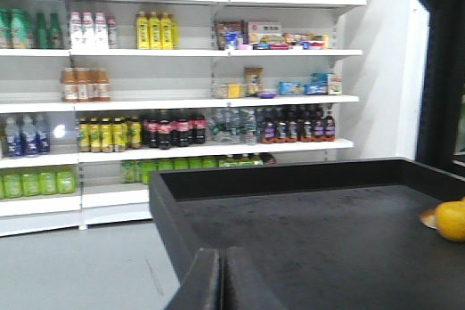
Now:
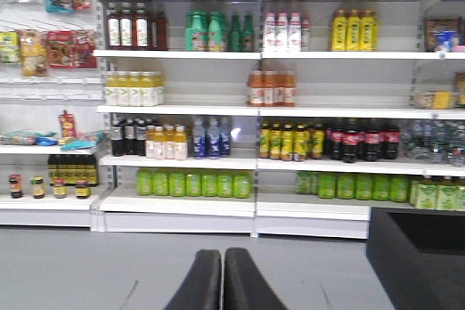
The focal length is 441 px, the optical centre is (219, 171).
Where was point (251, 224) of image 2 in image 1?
[79, 216]
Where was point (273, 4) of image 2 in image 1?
[76, 3]
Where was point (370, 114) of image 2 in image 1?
[178, 105]
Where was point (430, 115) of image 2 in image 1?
[225, 103]
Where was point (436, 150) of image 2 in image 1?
[234, 133]
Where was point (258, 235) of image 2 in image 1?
[87, 227]
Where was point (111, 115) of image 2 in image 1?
out of view
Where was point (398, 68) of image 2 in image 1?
[198, 64]
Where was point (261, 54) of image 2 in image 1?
[69, 52]
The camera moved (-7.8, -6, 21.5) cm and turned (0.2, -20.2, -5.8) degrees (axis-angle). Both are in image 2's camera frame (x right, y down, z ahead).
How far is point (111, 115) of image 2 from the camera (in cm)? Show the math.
Match in image 1: out of view, so can't triangulate
Estimated depth ≈ 256.3 cm
